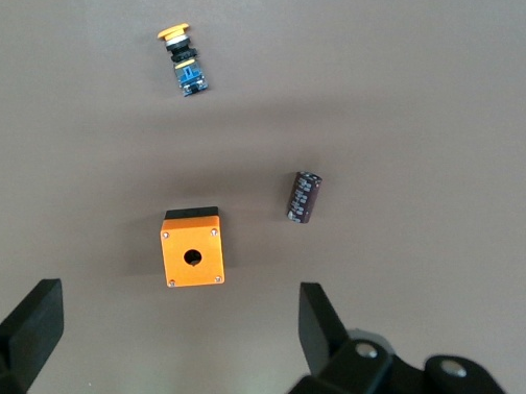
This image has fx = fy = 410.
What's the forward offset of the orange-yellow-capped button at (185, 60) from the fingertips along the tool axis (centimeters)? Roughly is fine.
31 cm.

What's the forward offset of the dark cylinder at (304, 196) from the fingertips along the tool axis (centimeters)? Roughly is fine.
34 cm.

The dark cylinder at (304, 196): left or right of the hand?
Right.

